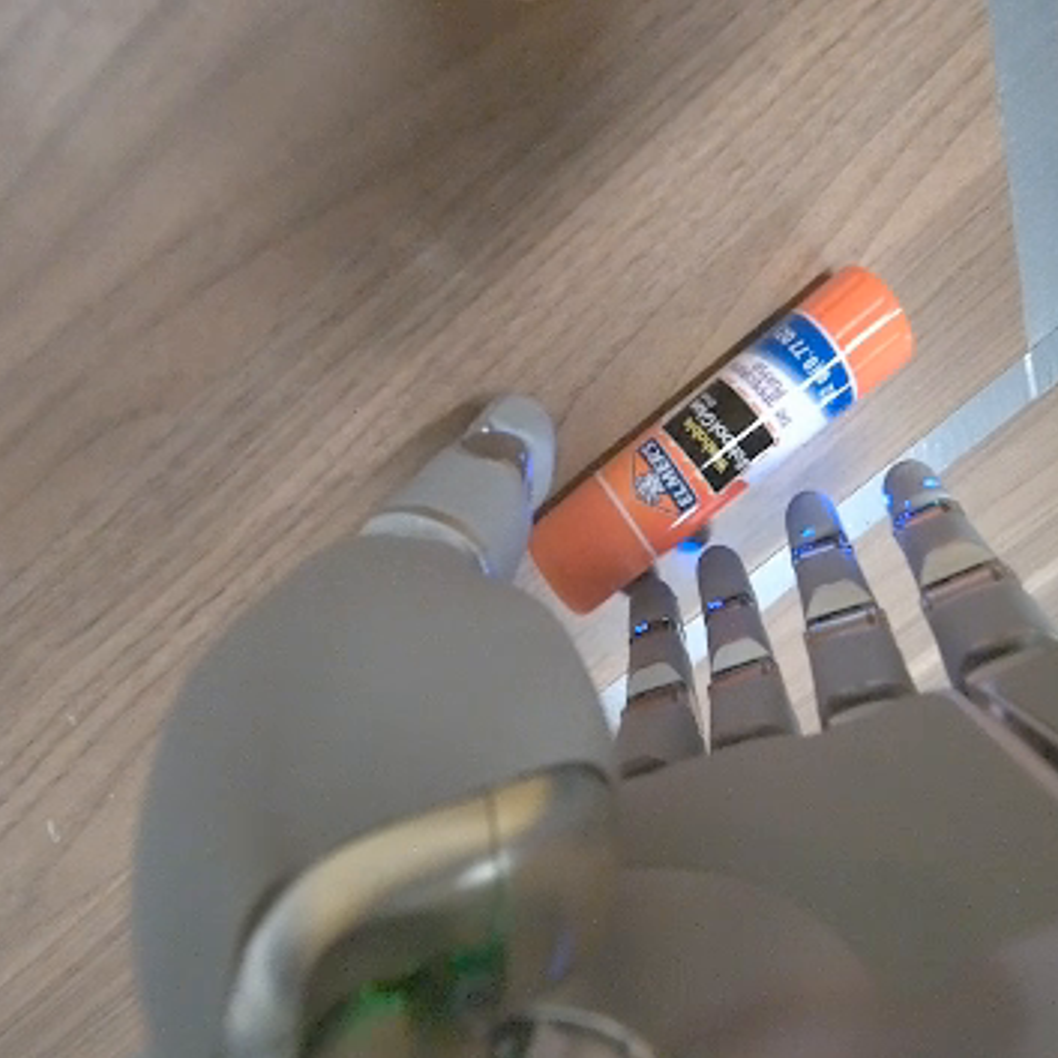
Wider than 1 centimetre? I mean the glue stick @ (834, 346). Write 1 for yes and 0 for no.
1

